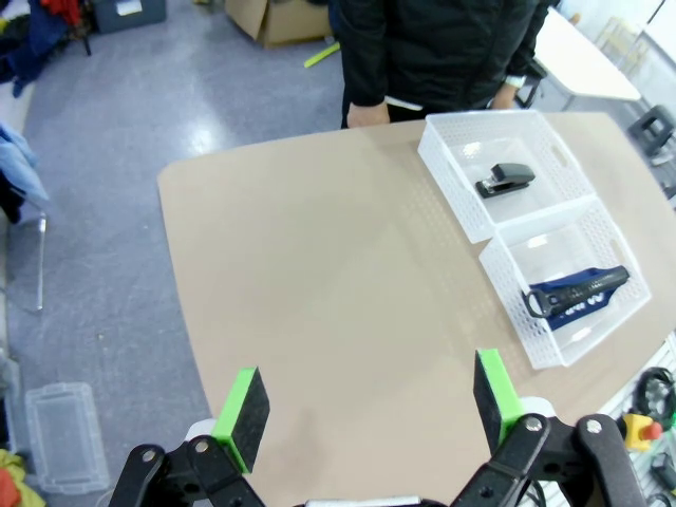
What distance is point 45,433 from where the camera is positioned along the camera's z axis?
979 millimetres

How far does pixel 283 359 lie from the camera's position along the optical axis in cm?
44.3

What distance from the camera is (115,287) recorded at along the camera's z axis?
51.30 inches

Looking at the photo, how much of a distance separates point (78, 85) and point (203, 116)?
91.7 centimetres

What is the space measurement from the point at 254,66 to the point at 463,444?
216.3 cm

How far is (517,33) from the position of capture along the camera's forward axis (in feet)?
1.968

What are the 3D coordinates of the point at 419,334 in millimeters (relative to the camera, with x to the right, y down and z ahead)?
(104, 98, 491)

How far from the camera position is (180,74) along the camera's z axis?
186.8 centimetres

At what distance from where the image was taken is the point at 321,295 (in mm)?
489

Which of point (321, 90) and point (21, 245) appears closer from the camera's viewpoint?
point (21, 245)

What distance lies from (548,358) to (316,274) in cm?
33.8

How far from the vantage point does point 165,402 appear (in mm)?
1160

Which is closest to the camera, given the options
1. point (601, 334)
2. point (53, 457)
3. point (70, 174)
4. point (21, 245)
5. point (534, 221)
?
point (601, 334)

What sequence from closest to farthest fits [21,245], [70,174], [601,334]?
1. [601,334]
2. [21,245]
3. [70,174]

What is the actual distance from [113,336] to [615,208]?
1.593 meters

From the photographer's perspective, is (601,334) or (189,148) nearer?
(601,334)

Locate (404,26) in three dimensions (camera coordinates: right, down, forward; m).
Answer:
(0.116, -0.428, 0.608)

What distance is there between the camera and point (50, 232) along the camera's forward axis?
1.332m

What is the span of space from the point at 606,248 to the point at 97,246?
167.8cm

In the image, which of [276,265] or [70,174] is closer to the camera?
[276,265]

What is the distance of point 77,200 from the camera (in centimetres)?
142.6

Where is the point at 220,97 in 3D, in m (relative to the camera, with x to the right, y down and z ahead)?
(-0.635, -0.855, 1.830)

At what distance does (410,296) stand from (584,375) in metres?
0.328
